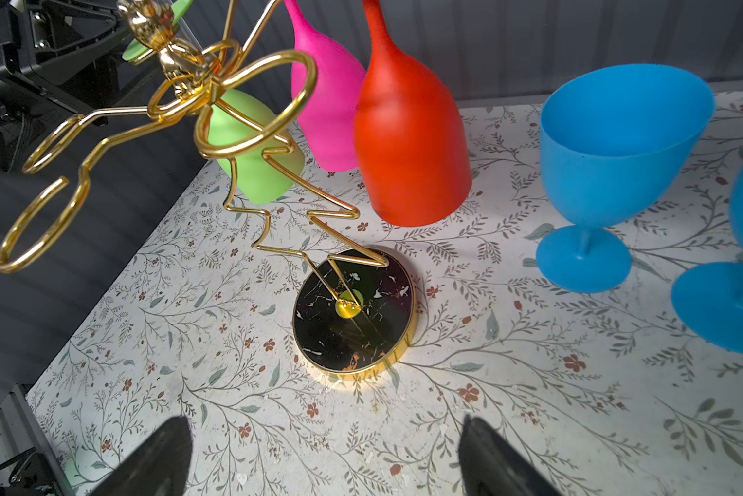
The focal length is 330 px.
I need to line up with the floral table cover seen at 661,425. How far sideways, in centimeters? Should be 25.1 cm to the right.
Distance the end effector must still advance to draw level with the floral table cover seen at 661,425, in centimeters? 9.6 cm from the fingertips.
